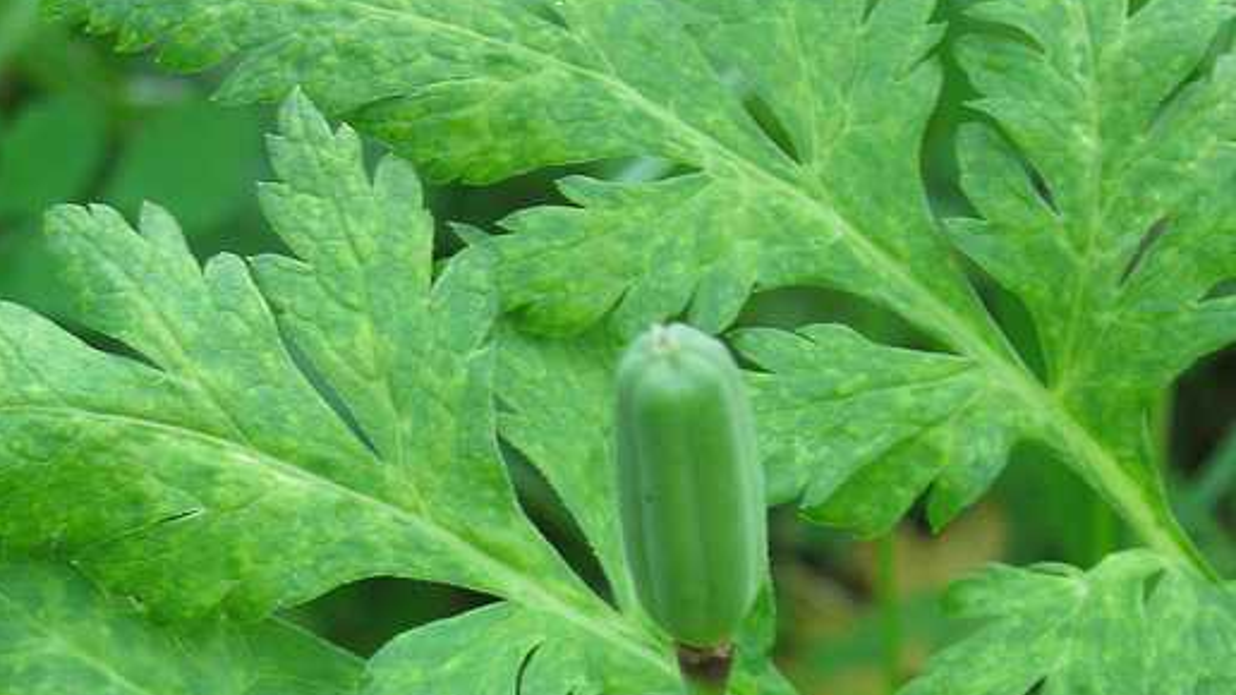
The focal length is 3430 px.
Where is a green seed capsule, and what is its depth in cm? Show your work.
Position in the image: (691, 485)
Edges: (674, 324), (707, 648)
Size in pixels = √((707 − 674)² + (648 − 324)²) = 326 px
Real size ≈ 2.3 cm
Depth = focal length × real size ÷ size in pixels = 3430 × 2.3 ÷ 326 = 24.2 cm
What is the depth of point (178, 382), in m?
0.290
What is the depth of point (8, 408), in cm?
28.3
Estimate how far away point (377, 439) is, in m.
0.299
